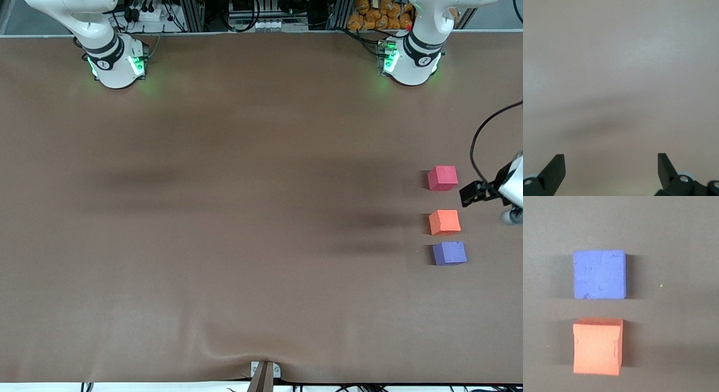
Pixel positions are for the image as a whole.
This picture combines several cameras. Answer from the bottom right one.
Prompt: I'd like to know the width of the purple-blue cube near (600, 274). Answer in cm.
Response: 6.3 cm

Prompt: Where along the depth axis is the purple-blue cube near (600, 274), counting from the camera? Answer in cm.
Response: 38.4 cm

